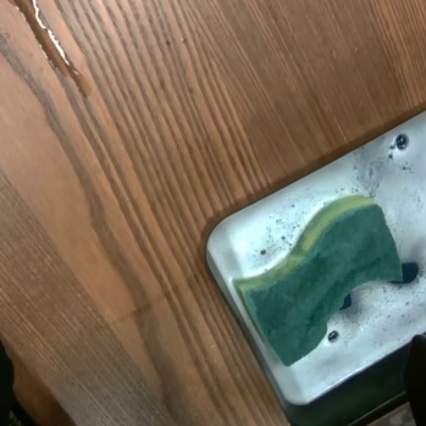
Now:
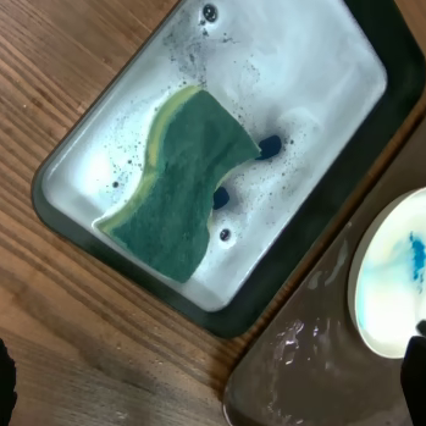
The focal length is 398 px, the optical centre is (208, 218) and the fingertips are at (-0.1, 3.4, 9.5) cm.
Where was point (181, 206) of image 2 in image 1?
[317, 295]
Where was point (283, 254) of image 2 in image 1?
[381, 379]
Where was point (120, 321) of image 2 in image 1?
[206, 373]
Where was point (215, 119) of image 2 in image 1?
[377, 232]
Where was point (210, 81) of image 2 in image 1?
[378, 197]
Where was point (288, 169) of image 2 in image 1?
[414, 300]
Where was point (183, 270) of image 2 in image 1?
[292, 354]
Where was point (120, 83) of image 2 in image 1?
[309, 174]
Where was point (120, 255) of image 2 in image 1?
[240, 315]
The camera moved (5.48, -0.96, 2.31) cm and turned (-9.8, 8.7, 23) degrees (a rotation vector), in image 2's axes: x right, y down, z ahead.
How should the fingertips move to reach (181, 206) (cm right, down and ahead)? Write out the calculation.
Match in image 1: (317, 295)
Lens distortion: small
Without the rotation = (317, 295) rotated by (9.8, -8.7, -23) degrees = (262, 192)
Shift in x = 262 − 181 = 81 px
Pixels from centre = 262 − 208 = 54 px
Depth = (focal length × move right − pixels from centre × move ahead) ÷ shift = (398 × 5.48 − 54 × 2.31) ÷ 81 = (2181.04 − 124.74) ÷ 81 = 2056.3 ÷ 81 = 25.4 cm
Right of the camera = (x − centre x) × depth ÷ focal length = (181 − 208) × 25.4 ÷ 398 = -1.7 cm
Down from the camera = (y − centre y) × depth ÷ focal length = (206 − 218) × 25.4 ÷ 398 = -0.8 cm
Offset = (right, down, depth) − fingertips = (-1.7, -0.8, 25.4) − (-0.1, 3.4, 9.5) = (-1.6, -4.2, 15.9) cm
Is that point where the fingertips would close? no
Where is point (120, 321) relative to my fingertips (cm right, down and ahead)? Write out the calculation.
Match in image 1: (206, 373)
Lens distortion: small
Without the rotation = (206, 373) rotated by (9.8, -8.7, -23) degrees = (193, 301)
Shift in x = 193 − 120 = 73 px
Pixels from centre = 193 − 208 = -15 px
Depth = (focal length × move right − pixels from centre × move ahead) ÷ shift = (398 × 5.48 − (-15) × 2.31) ÷ 73 = (2181.04 − (-34.65)) ÷ 73 = 2215.69 ÷ 73 = 30.4 cm
Right of the camera = (x − centre x) × depth ÷ focal length = (120 − 208) × 30.4 ÷ 398 = -6.7 cm
Down from the camera = (y − centre y) × depth ÷ focal length = (321 − 218) × 30.4 ÷ 398 = 7.9 cm
Offset = (right, down, depth) − fingertips = (-6.7, 7.9, 30.4) − (-0.1, 3.4, 9.5) = (-6.6, 4.5, 20.9) cm
Is that point where the fingertips would close? no
